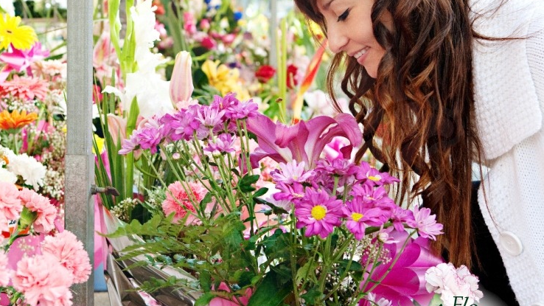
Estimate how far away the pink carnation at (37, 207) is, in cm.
93.3
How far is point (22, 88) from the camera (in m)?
1.392
